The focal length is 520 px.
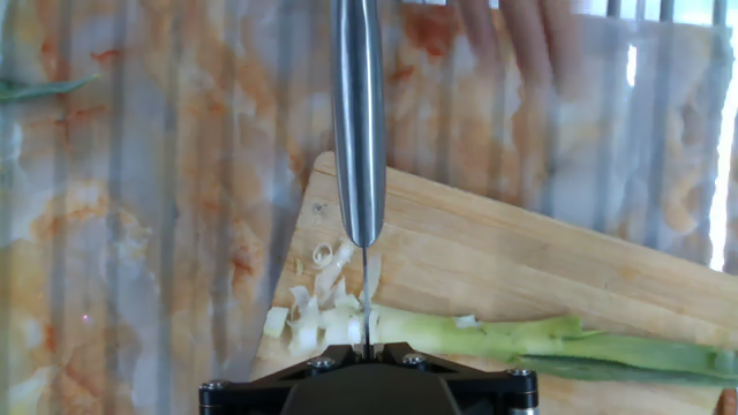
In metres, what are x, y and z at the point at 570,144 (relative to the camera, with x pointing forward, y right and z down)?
(0.392, 0.148, -0.053)

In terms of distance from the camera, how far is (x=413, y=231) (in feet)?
1.23

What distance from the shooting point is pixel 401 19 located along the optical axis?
1.271 feet

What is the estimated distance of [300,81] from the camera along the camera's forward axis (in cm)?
38.8

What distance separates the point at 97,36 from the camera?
1.260 feet

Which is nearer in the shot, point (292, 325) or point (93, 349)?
point (292, 325)

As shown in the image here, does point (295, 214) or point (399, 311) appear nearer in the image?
point (399, 311)

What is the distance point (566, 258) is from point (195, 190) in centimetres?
27.8

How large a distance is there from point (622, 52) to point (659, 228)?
135 millimetres

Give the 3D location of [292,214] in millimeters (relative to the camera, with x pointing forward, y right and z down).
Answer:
(391, -61, 0)

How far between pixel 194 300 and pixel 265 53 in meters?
0.19

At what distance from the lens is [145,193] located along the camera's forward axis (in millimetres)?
390

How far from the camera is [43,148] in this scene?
0.39 metres

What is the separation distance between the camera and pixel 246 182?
390 mm

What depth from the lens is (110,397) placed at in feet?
1.30

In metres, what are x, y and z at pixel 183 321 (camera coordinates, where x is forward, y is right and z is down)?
(0.394, -0.143, 0.080)

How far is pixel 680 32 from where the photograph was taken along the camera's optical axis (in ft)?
1.28

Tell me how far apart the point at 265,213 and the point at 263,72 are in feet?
0.35

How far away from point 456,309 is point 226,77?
0.787ft

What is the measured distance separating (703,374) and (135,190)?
0.43m

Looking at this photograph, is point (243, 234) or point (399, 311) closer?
point (399, 311)
